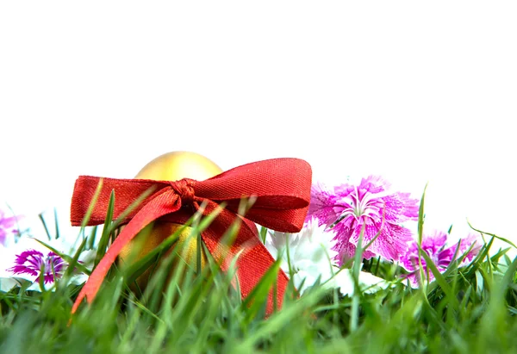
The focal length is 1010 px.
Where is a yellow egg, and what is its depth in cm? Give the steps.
Pixel: (167, 229)
Edges: (140, 286), (189, 152)
Size in the image = sqrt((189 - 140)^2 + (286 - 152)^2) = 143 px
Actual size: about 5.5 cm
Depth = focal length * actual size / size in the image = 1010 * 5.5 / 143 = 38.8 cm
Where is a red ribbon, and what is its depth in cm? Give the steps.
Pixel: (222, 188)
Edges: (72, 222), (307, 208)
Size in the image = sqrt((307 - 72)^2 + (222 - 208)^2) = 235 px
Actual size: about 8.6 cm
Depth = focal length * actual size / size in the image = 1010 * 8.6 / 235 = 37.0 cm
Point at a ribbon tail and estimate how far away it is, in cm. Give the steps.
Pixel: (124, 239)
Edges: (71, 313), (171, 190)
Size in the image = sqrt((171 - 71)^2 + (313 - 190)^2) = 159 px
Actual size: about 5.5 cm
Depth = focal length * actual size / size in the image = 1010 * 5.5 / 159 = 34.9 cm
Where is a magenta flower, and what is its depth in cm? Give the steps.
Pixel: (367, 214)
Edges: (310, 202), (410, 231)
Size in the image = sqrt((410 - 310)^2 + (231 - 202)^2) = 104 px
Actual size: about 4.2 cm
Depth = focal length * actual size / size in the image = 1010 * 4.2 / 104 = 40.8 cm
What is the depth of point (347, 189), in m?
0.410
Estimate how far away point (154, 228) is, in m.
0.370
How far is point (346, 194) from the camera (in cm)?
41.0
